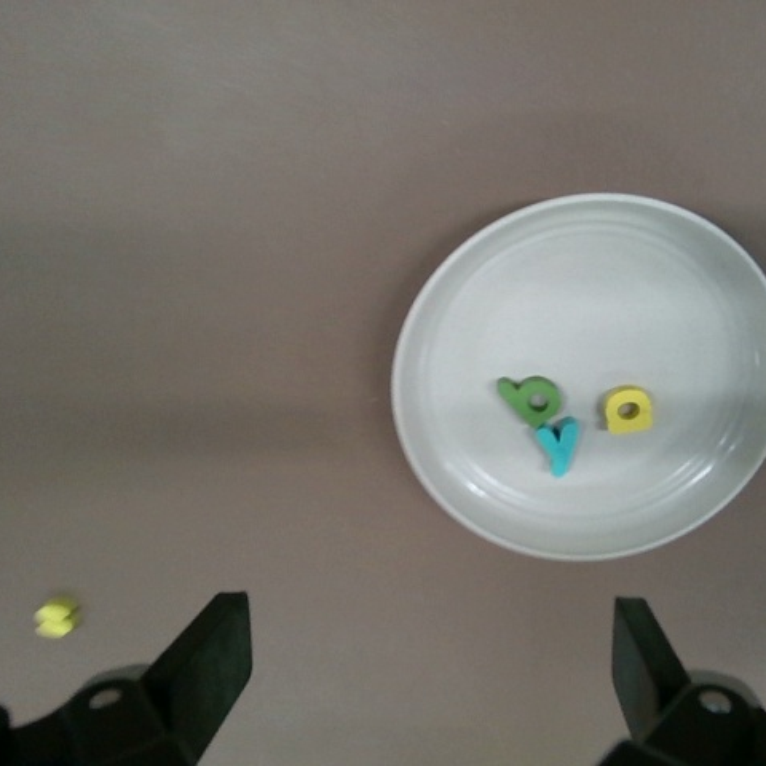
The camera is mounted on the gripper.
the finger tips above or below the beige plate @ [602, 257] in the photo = below
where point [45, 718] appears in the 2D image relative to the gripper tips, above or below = below
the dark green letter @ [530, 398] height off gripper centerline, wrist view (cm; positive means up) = 3.3
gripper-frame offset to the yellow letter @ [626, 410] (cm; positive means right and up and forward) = [9.3, 2.6, 17.7]
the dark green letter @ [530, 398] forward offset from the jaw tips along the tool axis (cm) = 17.4
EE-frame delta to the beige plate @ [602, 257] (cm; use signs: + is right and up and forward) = [7.3, 10.6, 15.2]
